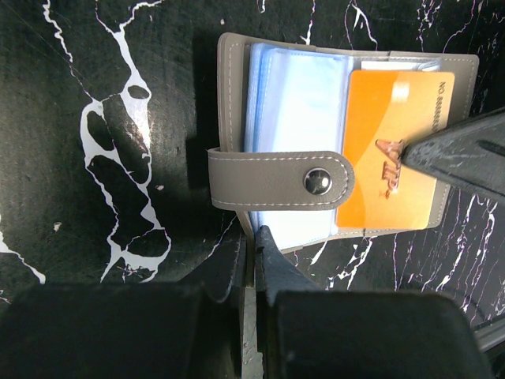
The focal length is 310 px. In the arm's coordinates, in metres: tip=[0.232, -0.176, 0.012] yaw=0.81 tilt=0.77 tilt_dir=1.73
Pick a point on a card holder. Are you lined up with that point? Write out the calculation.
Card holder: at (249, 181)
Spot straight below the gripper: (244, 228)
Offset right in the image ≈ -0.017 m
Offset up in the image ≈ 0.034 m
Image right, in the arm's axes = (cos(yaw), sin(yaw)) = (cos(0.81), sin(0.81)) = (0.689, 0.724)
Image up, in the arm's axes = (-sin(yaw), cos(yaw)) = (-0.724, 0.689)
Move = offset right * image right + offset up * image up = -0.017 * (0.689, 0.724) + 0.034 * (-0.724, 0.689) = (-0.036, 0.011) m
Goal = tip + move = (0.232, -0.176) + (-0.036, 0.011) = (0.196, -0.165) m
Distance to move = sqrt((-0.036)^2 + 0.011^2) = 0.038 m
Lined up (within 0.02 m)? 0.038 >= 0.02, so no
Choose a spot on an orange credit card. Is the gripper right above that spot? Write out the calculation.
Orange credit card: at (395, 106)
Spot straight below the gripper: (244, 228)
Offset right in the image ≈ 0.074 m
Offset up in the image ≈ 0.060 m
Image right, in the arm's axes = (cos(yaw), sin(yaw)) = (cos(0.81), sin(0.81)) = (0.689, 0.724)
Image up, in the arm's axes = (-sin(yaw), cos(yaw)) = (-0.724, 0.689)
Move = offset right * image right + offset up * image up = 0.074 * (0.689, 0.724) + 0.060 * (-0.724, 0.689) = (0.008, 0.095) m
Goal = tip + move = (0.232, -0.176) + (0.008, 0.095) = (0.240, -0.081) m
Distance to move = sqrt(0.008^2 + 0.095^2) = 0.095 m
Lined up (within 0.02 m)? 0.095 >= 0.02, so no
